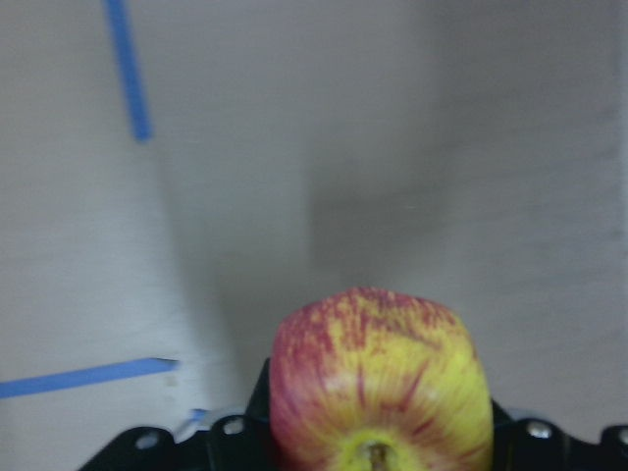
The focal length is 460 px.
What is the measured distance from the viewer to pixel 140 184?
244 mm

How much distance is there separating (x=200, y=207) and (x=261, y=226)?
0.112 ft

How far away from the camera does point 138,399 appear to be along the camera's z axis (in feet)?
0.885

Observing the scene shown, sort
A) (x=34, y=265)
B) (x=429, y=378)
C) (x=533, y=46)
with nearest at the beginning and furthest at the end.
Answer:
1. (x=429, y=378)
2. (x=533, y=46)
3. (x=34, y=265)

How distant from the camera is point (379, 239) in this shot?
0.251 metres

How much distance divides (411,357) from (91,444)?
250 millimetres

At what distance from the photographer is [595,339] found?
263 mm

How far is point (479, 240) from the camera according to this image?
0.825 ft

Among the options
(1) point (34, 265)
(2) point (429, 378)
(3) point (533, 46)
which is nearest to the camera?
(2) point (429, 378)

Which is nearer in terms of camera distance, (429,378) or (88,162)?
(429,378)

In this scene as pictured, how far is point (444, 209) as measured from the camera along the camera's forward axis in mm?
248

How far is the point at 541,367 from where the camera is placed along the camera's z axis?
0.267 meters

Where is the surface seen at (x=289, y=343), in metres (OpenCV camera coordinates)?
(-0.008, 0.029, 0.120)

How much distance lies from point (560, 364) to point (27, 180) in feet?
1.033

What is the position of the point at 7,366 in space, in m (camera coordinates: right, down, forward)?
(-0.183, 0.076, 0.264)

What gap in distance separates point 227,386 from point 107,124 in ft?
0.523

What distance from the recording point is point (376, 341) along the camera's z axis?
11.1cm

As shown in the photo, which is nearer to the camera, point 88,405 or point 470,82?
point 470,82

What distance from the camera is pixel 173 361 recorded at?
0.870 ft

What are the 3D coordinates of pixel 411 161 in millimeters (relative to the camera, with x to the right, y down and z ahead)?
(47, -39, 242)

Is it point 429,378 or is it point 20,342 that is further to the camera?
point 20,342
